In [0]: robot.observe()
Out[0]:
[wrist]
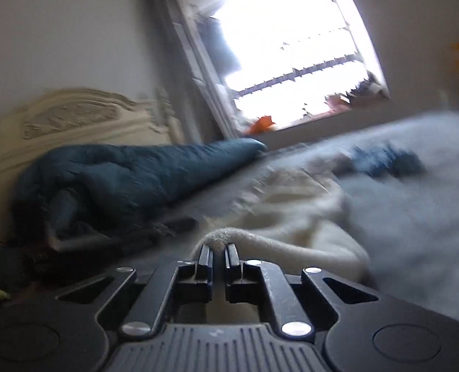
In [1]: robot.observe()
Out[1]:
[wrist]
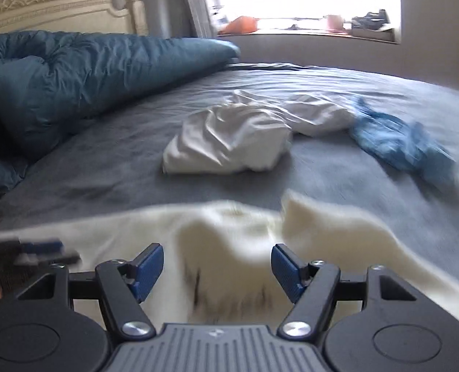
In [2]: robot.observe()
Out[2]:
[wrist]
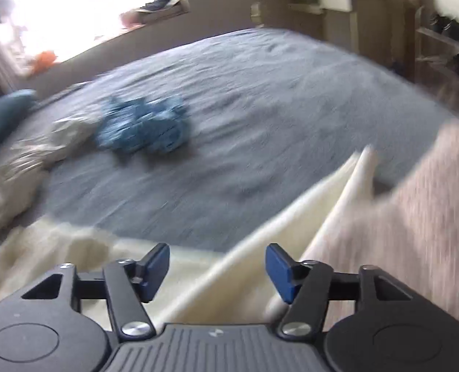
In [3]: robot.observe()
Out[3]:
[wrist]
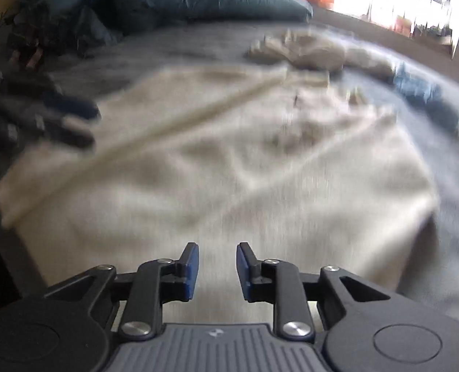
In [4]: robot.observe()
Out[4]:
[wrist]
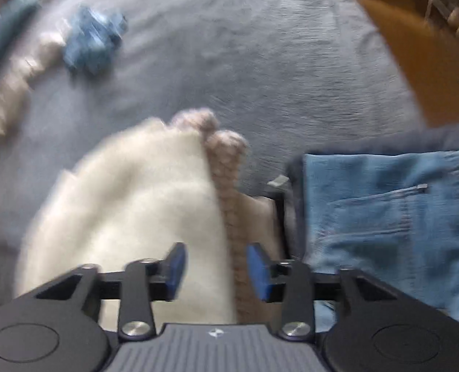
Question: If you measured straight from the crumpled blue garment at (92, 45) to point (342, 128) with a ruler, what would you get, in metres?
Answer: 0.60 metres

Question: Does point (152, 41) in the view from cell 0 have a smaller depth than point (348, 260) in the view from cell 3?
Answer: no

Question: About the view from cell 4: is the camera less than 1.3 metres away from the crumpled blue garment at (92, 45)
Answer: yes

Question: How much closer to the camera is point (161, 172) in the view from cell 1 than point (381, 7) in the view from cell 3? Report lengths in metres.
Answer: 1.43 metres

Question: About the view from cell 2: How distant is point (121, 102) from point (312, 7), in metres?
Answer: 1.35 metres

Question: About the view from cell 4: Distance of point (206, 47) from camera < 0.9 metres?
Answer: yes

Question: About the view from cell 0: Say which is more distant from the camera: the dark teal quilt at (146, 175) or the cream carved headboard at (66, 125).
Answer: the cream carved headboard

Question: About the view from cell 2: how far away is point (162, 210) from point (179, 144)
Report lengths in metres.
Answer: 0.14 metres

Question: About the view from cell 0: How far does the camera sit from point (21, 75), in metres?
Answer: 1.14 metres

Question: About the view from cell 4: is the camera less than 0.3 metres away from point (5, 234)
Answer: no

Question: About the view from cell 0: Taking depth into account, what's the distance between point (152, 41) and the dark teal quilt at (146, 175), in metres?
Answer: 1.79 metres

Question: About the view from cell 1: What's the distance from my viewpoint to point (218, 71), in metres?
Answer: 1.22 metres

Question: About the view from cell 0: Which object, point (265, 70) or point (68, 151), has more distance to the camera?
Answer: point (265, 70)

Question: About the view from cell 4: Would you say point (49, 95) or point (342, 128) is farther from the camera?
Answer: point (49, 95)

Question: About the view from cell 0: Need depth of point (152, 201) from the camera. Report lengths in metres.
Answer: 1.09 metres

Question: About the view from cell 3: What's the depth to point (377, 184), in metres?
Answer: 0.25 metres

